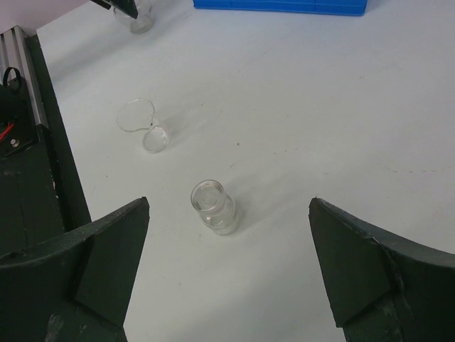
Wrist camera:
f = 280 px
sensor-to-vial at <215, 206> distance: 29.4 centimetres
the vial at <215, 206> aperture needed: 4.0 centimetres
